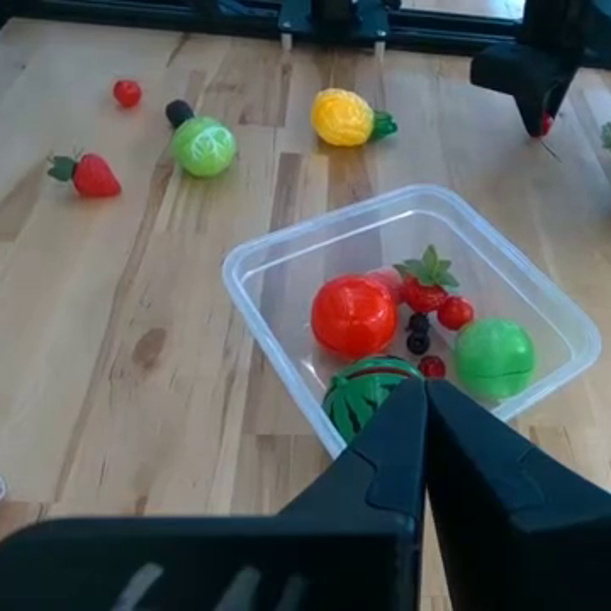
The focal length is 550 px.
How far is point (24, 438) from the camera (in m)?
0.307
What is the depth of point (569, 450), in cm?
34.3
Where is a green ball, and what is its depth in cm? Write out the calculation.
Location: (493, 348)
Endpoints: (455, 358), (535, 358)
Apparent size = 535 - 455 = 80 px
True size ≈ 4.5 cm
Distance = focal length × true size / apparent size = 550 × 4.5 / 80 = 30.9 cm
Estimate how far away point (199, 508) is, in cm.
29.5
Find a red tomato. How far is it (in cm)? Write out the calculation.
Location: (353, 311)
Endpoints: (311, 317), (396, 317)
Apparent size = 396 - 311 = 85 px
True size ≈ 5.2 cm
Distance = focal length × true size / apparent size = 550 × 5.2 / 85 = 33.6 cm
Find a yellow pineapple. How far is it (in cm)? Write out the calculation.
Location: (345, 121)
Endpoints: (314, 104), (380, 137)
Apparent size = √((380 - 314)² + (137 - 104)²) = 74 px
True size ≈ 6.8 cm
Distance = focal length × true size / apparent size = 550 × 6.8 / 74 = 50.5 cm
